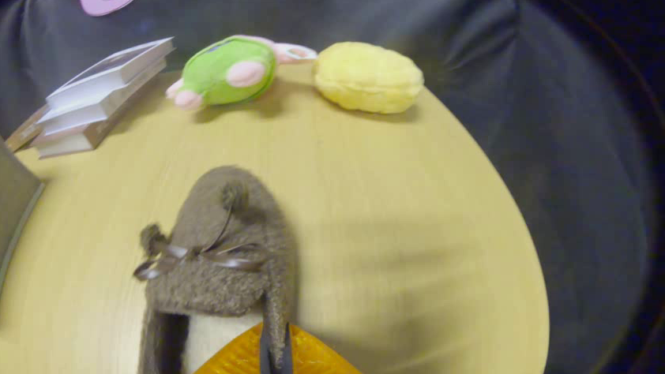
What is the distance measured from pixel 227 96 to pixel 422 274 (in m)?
0.354

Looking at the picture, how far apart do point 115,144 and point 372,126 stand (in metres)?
0.392

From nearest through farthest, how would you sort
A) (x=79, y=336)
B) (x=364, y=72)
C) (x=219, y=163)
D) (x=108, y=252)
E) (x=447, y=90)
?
1. (x=79, y=336)
2. (x=108, y=252)
3. (x=219, y=163)
4. (x=364, y=72)
5. (x=447, y=90)

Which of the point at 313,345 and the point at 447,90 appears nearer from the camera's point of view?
the point at 313,345

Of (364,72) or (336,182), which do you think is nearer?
(336,182)

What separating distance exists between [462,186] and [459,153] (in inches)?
3.45

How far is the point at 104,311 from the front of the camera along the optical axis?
0.434 ft

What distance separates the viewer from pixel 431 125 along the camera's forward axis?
424mm

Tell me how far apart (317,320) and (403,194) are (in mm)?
181

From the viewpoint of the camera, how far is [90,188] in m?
0.225

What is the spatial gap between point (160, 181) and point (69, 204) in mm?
143

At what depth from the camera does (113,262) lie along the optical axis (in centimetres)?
16.8

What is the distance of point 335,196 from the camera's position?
268mm

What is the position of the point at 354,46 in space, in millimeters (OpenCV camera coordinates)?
(48, -261, 362)

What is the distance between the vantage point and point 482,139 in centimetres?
78.4

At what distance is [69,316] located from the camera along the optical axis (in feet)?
0.368

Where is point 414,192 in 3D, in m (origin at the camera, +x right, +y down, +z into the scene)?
(0.096, 0.004, 0.294)

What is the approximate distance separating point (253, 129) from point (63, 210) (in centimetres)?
29.1

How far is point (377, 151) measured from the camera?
1.103 ft

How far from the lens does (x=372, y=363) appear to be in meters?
0.153

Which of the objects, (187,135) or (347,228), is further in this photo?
(187,135)

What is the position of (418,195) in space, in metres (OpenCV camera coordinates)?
(0.100, 0.008, 0.291)

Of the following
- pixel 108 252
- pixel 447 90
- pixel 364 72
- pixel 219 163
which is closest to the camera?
pixel 108 252
